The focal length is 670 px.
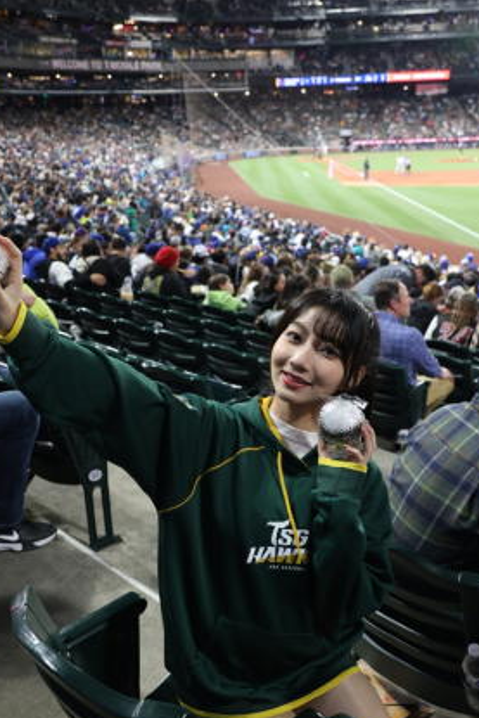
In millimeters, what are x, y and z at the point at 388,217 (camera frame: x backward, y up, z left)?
(-28346, 5752, -6067)

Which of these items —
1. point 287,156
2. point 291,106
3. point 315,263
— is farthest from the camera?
point 291,106

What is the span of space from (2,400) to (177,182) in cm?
4146

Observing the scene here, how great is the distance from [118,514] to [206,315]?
13.2ft

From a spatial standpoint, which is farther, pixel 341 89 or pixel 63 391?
pixel 341 89

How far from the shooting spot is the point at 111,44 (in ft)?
224

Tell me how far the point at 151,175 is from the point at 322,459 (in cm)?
4563

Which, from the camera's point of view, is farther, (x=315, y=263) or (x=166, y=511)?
(x=315, y=263)

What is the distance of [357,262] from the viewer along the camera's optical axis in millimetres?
13967

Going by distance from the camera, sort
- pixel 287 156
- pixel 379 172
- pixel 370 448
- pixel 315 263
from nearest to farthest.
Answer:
pixel 370 448
pixel 315 263
pixel 379 172
pixel 287 156

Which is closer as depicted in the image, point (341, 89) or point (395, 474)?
point (395, 474)

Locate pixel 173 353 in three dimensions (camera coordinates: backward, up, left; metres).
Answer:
(-6.73, 0.04, 0.66)

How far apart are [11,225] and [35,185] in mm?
14744

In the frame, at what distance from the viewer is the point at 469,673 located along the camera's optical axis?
239cm

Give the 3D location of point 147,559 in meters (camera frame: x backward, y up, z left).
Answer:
(-4.04, -1.24, 0.57)

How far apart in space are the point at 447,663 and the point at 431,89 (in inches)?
3168

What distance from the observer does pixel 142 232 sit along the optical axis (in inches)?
920

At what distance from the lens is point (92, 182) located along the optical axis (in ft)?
118

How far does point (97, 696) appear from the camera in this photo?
1450mm

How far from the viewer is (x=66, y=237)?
15223 millimetres

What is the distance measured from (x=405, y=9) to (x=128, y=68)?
31.2 metres

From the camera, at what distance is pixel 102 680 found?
6.92 feet

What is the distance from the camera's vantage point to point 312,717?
156 centimetres
